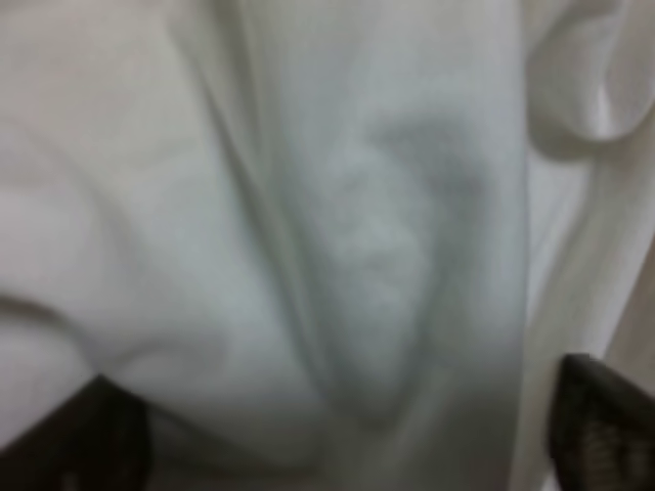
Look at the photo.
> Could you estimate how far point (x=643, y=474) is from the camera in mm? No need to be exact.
90 millimetres, roughly.
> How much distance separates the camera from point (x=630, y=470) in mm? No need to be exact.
The depth is 93 millimetres.
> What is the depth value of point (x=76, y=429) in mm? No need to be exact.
91 millimetres.
